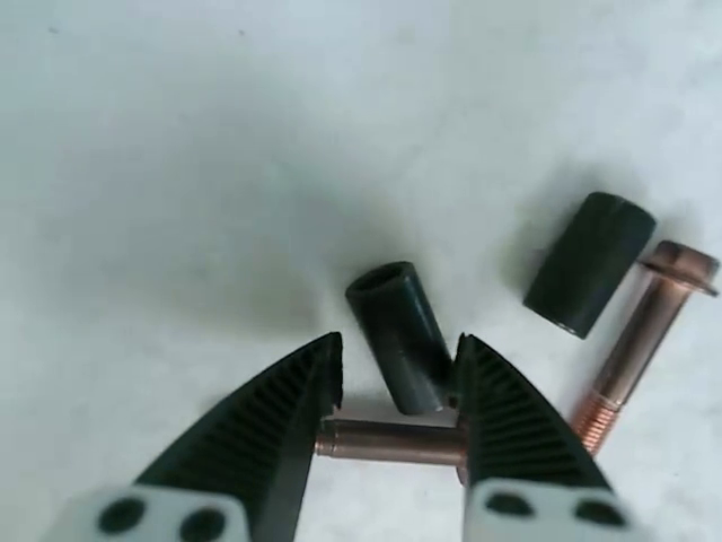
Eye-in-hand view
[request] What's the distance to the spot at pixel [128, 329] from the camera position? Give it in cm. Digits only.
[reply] 12
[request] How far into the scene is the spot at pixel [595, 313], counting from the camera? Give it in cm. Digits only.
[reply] 12
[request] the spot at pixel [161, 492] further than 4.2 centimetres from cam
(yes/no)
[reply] yes
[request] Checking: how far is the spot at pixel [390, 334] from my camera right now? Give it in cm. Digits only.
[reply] 12
